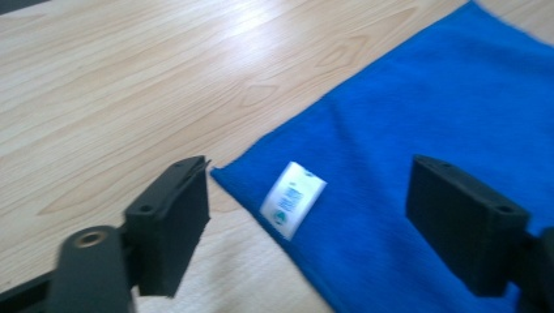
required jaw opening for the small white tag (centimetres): 2.4
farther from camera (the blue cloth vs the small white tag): blue cloth
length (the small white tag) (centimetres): 3.5
